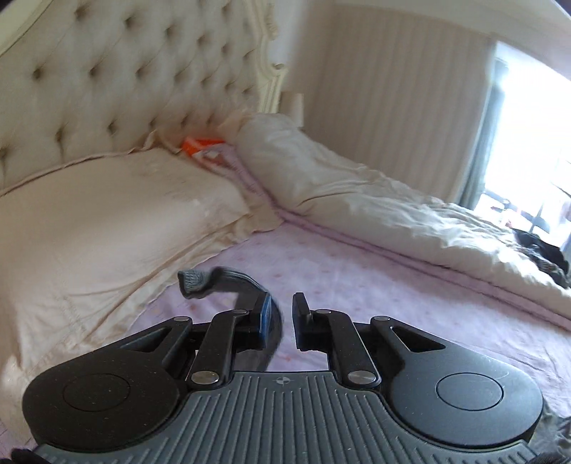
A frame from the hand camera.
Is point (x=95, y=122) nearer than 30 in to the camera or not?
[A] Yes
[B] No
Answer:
A
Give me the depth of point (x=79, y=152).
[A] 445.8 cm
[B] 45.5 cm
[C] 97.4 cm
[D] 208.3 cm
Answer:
B
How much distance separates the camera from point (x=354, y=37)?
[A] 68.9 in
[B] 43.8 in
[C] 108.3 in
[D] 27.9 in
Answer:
A
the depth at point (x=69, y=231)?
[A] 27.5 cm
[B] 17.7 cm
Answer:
A
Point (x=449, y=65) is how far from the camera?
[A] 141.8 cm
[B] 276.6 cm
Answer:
A
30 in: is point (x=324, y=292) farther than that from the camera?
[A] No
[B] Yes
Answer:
A
